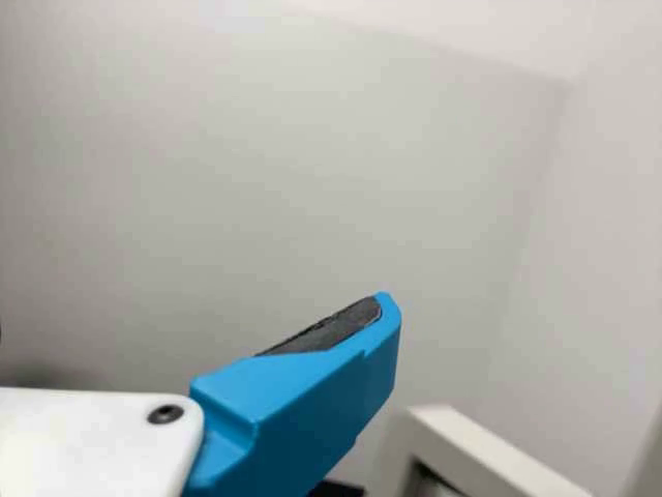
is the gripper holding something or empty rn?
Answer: empty
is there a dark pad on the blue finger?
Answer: Yes, there's a dark grey pad along its upper edge.
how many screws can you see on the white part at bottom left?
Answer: just one
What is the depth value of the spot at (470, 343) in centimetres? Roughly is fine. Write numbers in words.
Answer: eighty centimetres
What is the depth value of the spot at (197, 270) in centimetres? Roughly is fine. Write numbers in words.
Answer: seventy-six centimetres
